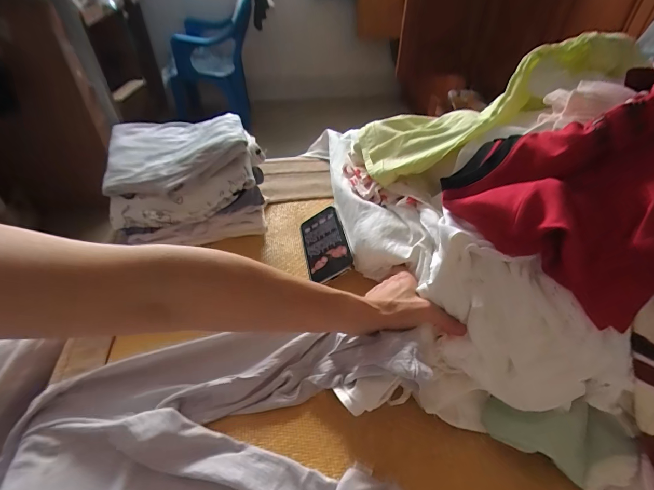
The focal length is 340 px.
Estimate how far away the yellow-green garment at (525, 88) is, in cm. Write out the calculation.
Edge pixels: (363, 162), (634, 40)
Actual size across the view ≈ 43.8 cm
Size in the image = √((634 − 363)² + (162 − 40)²) = 297 px
Distance from the camera = focal length × actual size ÷ size in the image = 340 × 43.8 ÷ 297 = 50.1 cm
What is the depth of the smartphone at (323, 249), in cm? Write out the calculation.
Edge pixels: (315, 214), (335, 277)
Actual size across the view ≈ 10.6 cm
Size in the image = √((335 − 315)² + (277 − 214)²) = 66 px
Distance from the camera = focal length × actual size ÷ size in the image = 340 × 10.6 ÷ 66 = 54.6 cm
